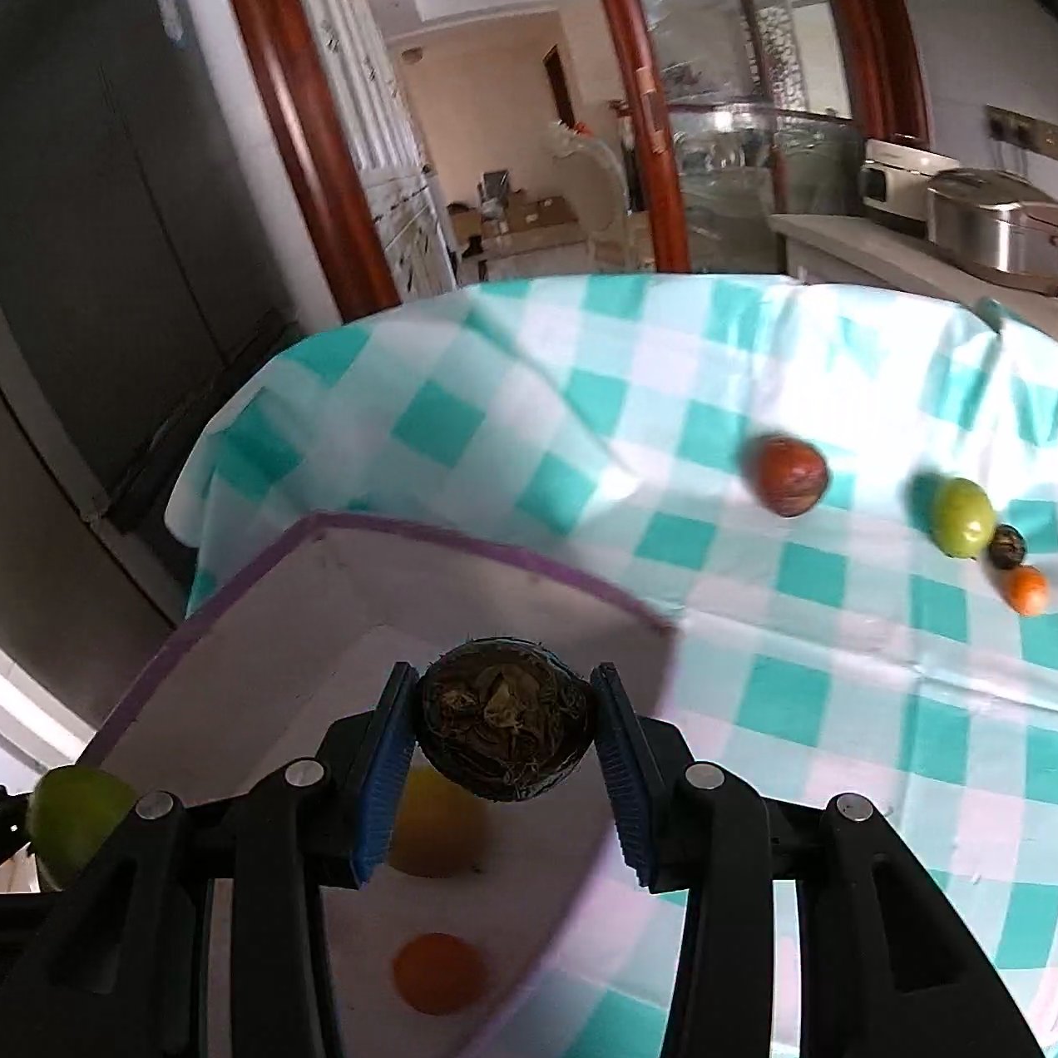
1. Please work out how wide the dark fruit located at column 507, row 719 is. I need it in cm. Round it. Return JSON.
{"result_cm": 4}
2. Work out how far the brown fruit located at column 789, row 475 is from the teal-and-white checked cloth located at column 572, row 418. I need it in cm. Round it. Return JSON.
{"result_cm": 19}
3. Please tell me the depth of the teal-and-white checked cloth as seen from the camera. I need it in cm. Round it. Return JSON.
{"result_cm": 43}
4. Say which is nearer to the lens: the yellow-green fruit located at column 438, row 838 or the brown fruit located at column 789, row 475. Return JSON.
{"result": "yellow-green fruit"}
